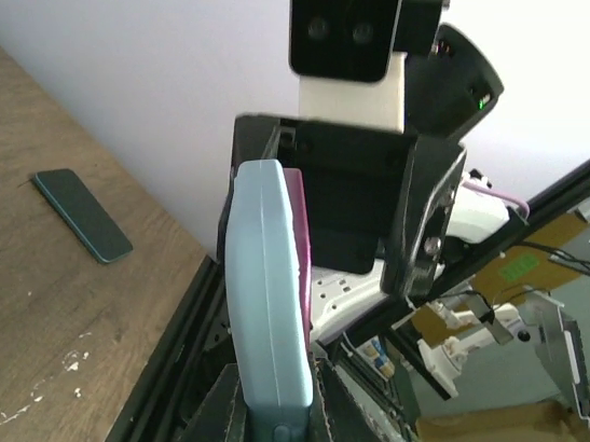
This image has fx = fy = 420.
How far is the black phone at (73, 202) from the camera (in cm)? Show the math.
Actual size ≈ 14.8 cm
Edge pixels: (48, 170), (118, 258)
Size in the image = √((118 - 48)² + (258 - 170)²) = 112 px
Depth = focal length · actual size / size in the image = 420 · 14.8 / 112 = 55.5 cm
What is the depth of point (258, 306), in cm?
6.8
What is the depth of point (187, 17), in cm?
68.5
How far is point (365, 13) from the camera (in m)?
0.162
